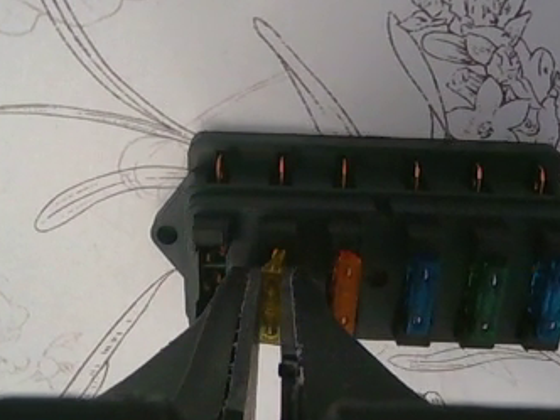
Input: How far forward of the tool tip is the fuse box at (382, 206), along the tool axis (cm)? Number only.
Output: 1.6
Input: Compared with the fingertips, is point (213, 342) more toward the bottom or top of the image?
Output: bottom
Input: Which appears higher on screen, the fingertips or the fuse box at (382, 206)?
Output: the fuse box at (382, 206)
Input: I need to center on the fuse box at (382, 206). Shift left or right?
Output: right
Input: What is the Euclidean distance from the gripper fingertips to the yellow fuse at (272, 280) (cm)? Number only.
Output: 1.6
